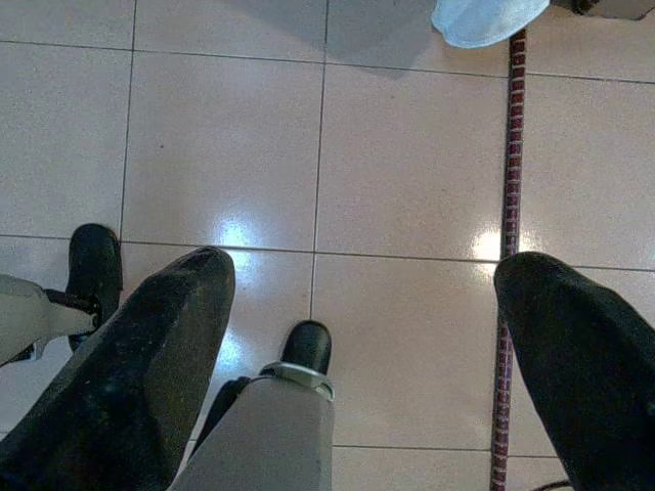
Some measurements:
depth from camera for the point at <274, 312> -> 64.2cm.
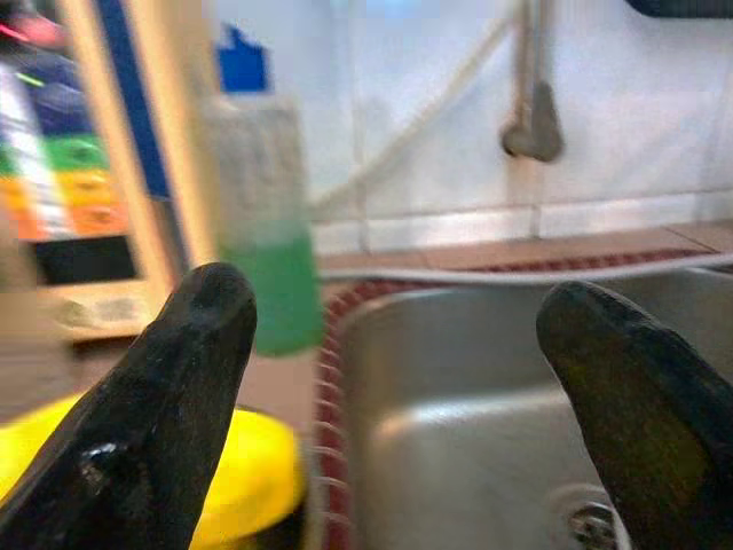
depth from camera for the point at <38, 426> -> 18.6cm.
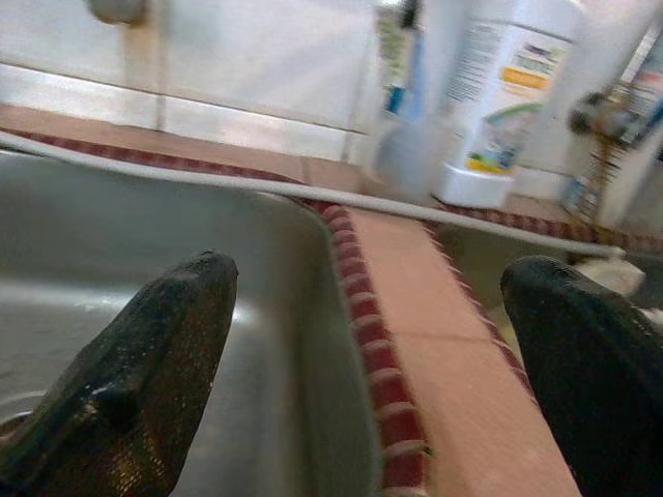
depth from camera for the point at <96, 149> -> 35.0cm.
